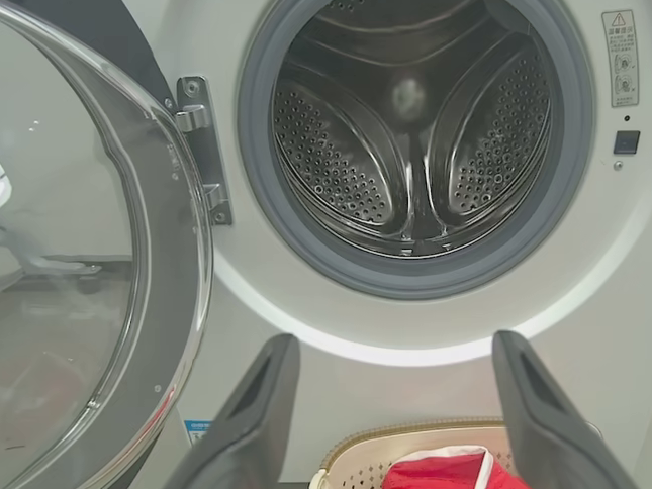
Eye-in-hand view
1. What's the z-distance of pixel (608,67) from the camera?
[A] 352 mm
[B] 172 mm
A
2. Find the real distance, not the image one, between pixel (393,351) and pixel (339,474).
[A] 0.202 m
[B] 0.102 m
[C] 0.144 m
C
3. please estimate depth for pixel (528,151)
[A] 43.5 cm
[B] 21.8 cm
A
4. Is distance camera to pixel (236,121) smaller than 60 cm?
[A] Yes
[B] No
A
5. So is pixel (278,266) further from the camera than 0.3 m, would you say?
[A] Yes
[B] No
A
